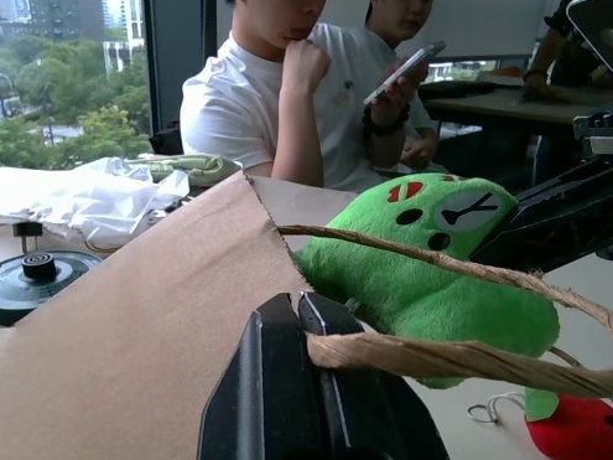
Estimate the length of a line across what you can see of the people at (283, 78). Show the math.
True size ≈ 38.6 cm
Edges: (212, 58), (406, 114)
Size in the image = sqrt((406 - 212)^2 + (114 - 58)^2) = 202 px
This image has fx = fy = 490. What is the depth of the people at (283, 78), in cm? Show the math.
Depth = focal length * true size / size in the image = 490 * 38.6 / 202 = 93.6 cm
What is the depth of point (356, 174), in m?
0.981
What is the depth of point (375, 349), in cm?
6.5
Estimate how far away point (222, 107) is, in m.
0.882
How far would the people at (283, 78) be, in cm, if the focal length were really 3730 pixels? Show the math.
Depth = focal length * true size / size in the image = 3730 * 38.6 / 202 = 712.8 cm
